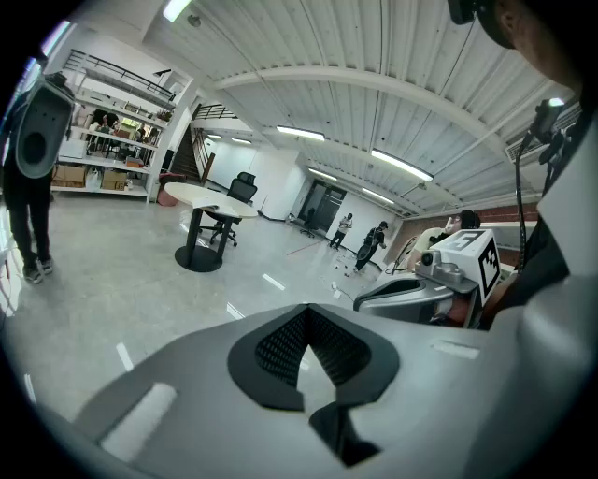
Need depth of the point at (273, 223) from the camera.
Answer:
502 centimeters from the camera.
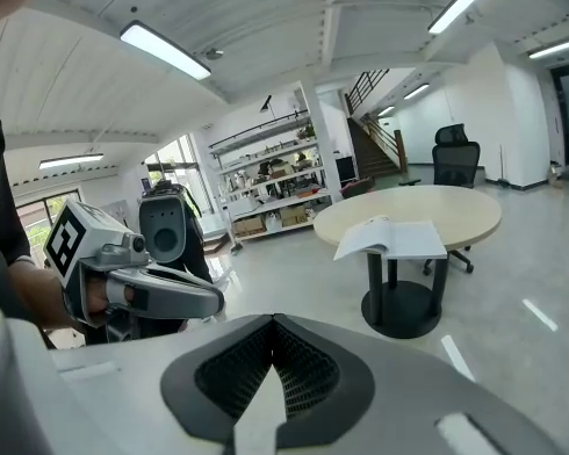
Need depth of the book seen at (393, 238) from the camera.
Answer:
55 centimeters from the camera.
